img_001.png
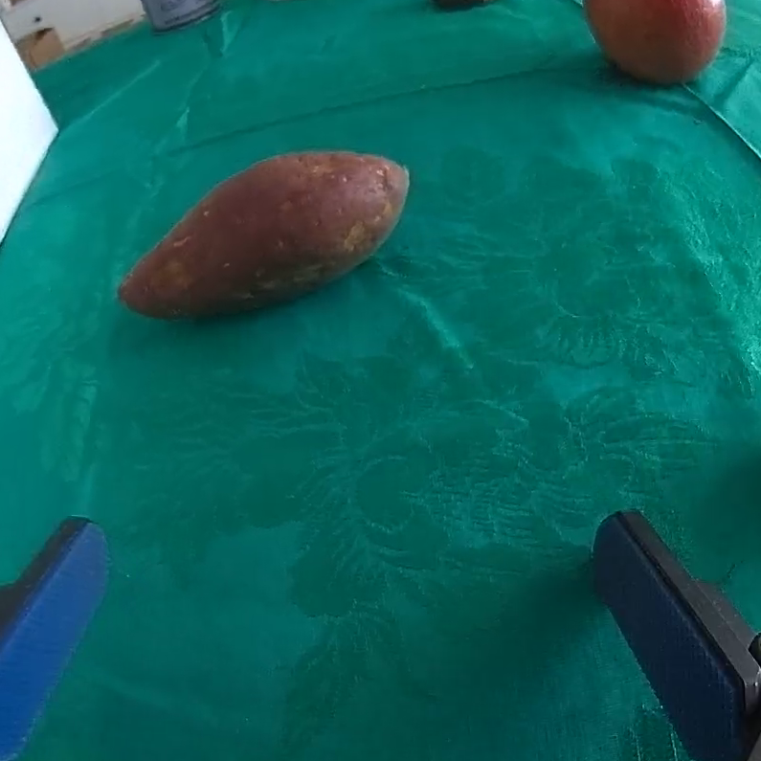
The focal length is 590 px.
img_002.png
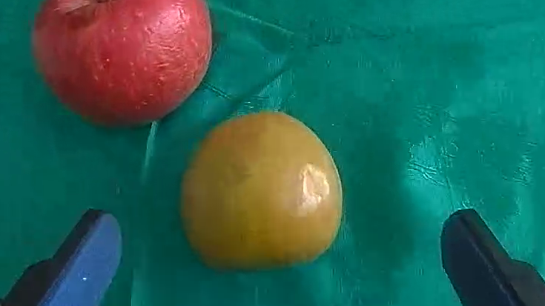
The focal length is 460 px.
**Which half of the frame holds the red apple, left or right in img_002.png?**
left

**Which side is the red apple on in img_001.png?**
right

